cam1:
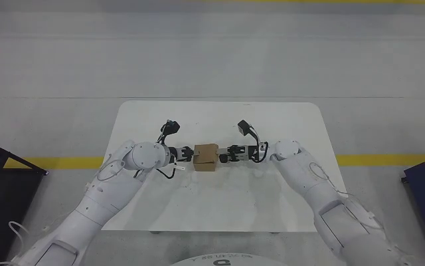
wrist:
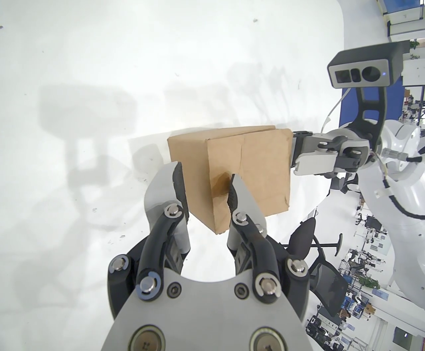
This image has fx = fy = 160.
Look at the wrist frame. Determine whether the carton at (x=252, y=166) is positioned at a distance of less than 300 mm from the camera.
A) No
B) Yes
B)
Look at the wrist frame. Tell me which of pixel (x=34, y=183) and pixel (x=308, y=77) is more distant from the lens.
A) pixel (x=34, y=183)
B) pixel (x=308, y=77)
B)
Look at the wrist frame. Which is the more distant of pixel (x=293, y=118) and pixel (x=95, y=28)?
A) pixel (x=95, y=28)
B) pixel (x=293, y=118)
B)
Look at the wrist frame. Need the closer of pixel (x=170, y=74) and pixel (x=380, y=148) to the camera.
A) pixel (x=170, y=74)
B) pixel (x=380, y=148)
A)
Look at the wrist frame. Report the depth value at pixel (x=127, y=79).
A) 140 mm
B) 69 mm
A)
